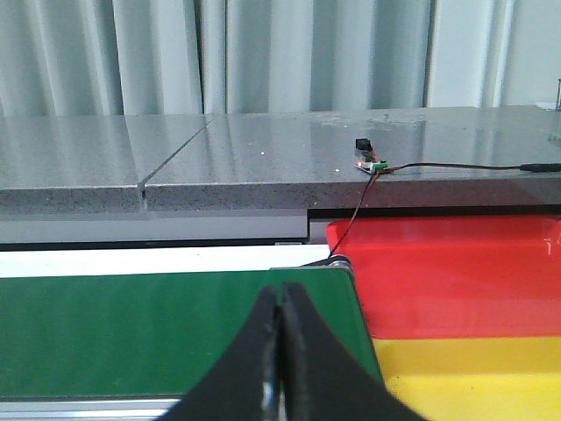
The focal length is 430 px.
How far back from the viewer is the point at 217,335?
31.6 centimetres

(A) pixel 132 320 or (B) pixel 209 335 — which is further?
(A) pixel 132 320

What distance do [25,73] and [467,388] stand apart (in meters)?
1.344

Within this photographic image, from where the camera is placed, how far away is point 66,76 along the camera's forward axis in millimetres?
1203

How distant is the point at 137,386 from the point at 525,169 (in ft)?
1.758

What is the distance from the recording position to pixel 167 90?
3.912 feet

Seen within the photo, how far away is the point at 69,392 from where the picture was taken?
0.270 meters

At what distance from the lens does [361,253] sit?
57.2 cm

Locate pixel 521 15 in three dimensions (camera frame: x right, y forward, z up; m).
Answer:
(0.619, 1.101, 0.468)

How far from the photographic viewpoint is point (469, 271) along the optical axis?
0.525 metres

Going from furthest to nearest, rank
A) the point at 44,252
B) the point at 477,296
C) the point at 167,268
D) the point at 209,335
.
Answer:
the point at 44,252
the point at 167,268
the point at 477,296
the point at 209,335

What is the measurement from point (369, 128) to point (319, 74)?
1.142 feet

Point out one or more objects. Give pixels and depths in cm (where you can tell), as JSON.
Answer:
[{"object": "green belt", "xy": [132, 330], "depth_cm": 32.6}, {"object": "red wire", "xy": [353, 217]}, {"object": "red tray", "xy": [448, 276], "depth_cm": 51.5}, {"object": "small circuit board", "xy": [369, 164], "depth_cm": 59.1}, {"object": "yellow tray", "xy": [473, 373], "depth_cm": 35.8}]

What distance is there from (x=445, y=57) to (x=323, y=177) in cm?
77.4

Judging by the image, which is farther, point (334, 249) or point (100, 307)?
point (334, 249)

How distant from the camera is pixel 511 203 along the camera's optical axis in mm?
565

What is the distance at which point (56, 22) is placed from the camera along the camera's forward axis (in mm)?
1154

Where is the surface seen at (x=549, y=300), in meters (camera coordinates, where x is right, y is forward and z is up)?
(0.291, 0.467, -0.107)
